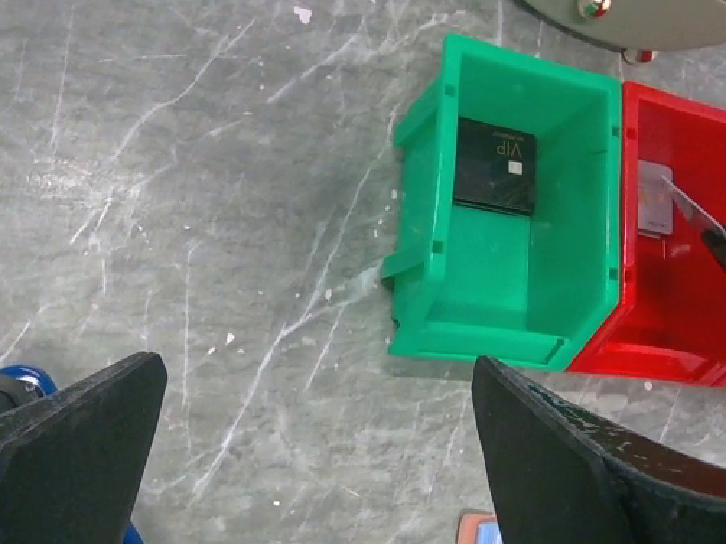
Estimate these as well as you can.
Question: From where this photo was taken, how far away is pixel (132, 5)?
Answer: It's roughly 35.0 centimetres from the lens.

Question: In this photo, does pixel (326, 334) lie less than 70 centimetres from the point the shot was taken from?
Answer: Yes

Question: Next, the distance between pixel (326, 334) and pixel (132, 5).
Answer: roughly 23.8 centimetres

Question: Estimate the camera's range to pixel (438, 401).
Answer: 37.0 centimetres or so.

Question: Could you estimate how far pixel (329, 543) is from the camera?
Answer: Around 33.4 centimetres.

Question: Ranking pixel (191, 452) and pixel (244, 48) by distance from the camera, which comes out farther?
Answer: Pixel (244, 48) is farther.

